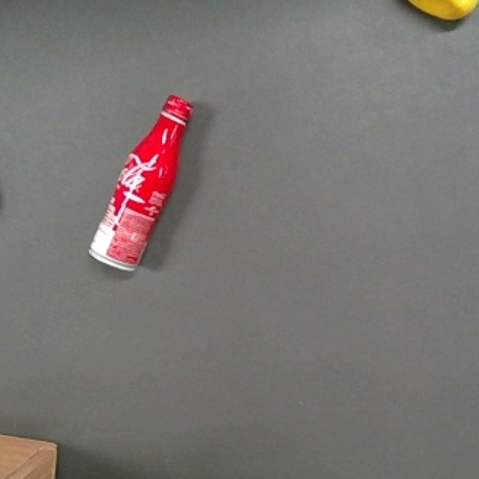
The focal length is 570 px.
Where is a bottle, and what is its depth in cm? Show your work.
Pixel: (149, 174)
Endpoints: (111, 264), (180, 98)
Size in pixels = sqrt((180 - 111)**2 + (264 - 98)**2) = 180 px
Real size ~ 18.7 cm
Distance = focal length * real size / size in pixels = 570 * 18.7 / 180 = 59.2 cm
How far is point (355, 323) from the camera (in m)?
0.660
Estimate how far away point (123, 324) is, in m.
0.658
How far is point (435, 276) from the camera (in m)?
0.650
